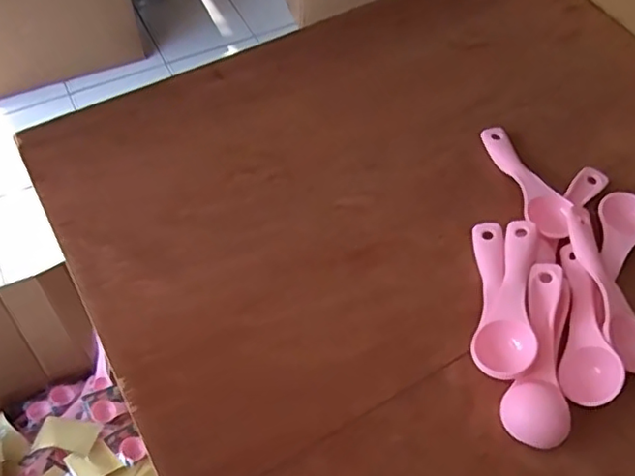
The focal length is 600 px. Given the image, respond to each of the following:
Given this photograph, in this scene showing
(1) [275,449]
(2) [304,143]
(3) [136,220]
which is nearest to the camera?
(1) [275,449]

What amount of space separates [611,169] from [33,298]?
2.841 ft

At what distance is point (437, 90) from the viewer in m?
0.538

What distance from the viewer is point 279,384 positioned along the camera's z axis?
0.376 metres

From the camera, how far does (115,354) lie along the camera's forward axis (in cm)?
37.9

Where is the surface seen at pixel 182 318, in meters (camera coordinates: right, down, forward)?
(-0.089, 0.053, 0.398)

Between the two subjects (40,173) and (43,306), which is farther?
(43,306)

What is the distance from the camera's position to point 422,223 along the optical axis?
1.481 feet

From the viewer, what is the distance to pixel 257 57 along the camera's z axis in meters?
0.558

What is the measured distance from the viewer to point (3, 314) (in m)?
0.968

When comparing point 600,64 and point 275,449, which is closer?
point 275,449

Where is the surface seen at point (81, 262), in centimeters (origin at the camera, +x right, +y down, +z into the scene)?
(-16.5, 1.7, 41.9)

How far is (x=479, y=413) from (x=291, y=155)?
0.803 feet

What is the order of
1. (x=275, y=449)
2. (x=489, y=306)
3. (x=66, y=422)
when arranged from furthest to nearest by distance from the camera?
(x=66, y=422) > (x=489, y=306) > (x=275, y=449)

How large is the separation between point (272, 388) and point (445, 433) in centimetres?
10.8

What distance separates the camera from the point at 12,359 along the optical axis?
1.014m

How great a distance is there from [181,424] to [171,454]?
1.8 cm

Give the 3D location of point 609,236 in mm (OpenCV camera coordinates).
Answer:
(203, -1, 428)

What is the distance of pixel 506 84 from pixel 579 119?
0.229ft

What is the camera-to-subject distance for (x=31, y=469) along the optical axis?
2.993 feet

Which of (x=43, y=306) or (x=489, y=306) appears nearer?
(x=489, y=306)

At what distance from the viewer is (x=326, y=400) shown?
1.222ft

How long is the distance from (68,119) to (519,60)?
16.14 inches
